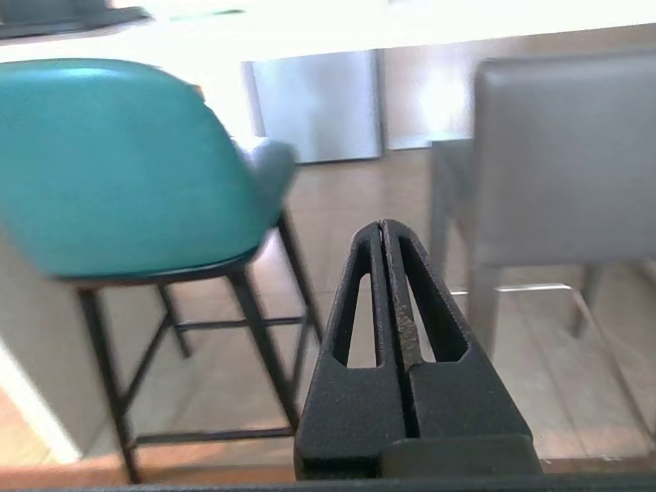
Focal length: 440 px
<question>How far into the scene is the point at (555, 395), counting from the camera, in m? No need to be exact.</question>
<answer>1.01m.</answer>
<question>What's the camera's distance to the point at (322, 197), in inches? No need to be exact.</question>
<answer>82in.</answer>
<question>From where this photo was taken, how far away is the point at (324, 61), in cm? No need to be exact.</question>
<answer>214cm.</answer>
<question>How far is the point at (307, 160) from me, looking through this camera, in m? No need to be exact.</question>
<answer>2.41m.</answer>
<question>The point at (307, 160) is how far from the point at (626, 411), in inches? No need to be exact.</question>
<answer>73in.</answer>
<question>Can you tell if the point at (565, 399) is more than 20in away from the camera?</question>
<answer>Yep.</answer>
